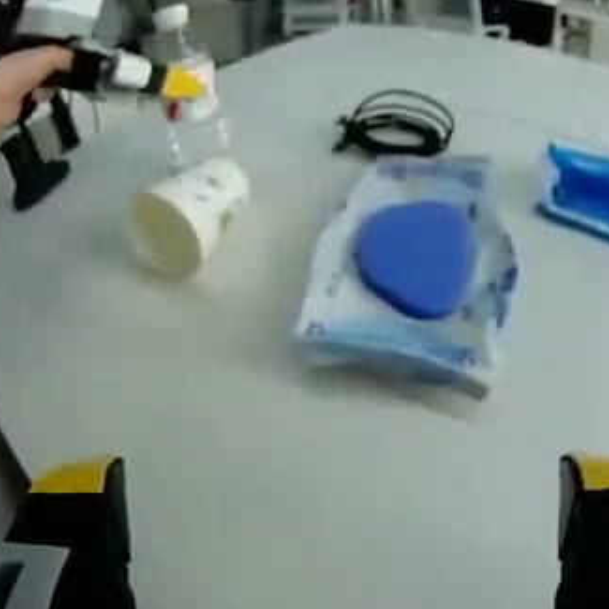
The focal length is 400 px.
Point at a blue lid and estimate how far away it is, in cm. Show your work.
Position in the image: (416, 255)
Opposite edges: (356, 260), (475, 260)
Apparent size = 475 - 356 = 119 px
True size ~ 7.7 cm
Distance from the camera = focal length * true size / apparent size = 400 * 7.7 / 119 = 25.9 cm
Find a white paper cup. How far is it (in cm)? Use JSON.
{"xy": [184, 214], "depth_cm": 23.0}
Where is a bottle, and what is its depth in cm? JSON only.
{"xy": [195, 124], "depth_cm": 33.7}
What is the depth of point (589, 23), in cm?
187.8
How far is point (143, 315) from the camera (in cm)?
24.8
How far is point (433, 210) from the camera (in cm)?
28.1
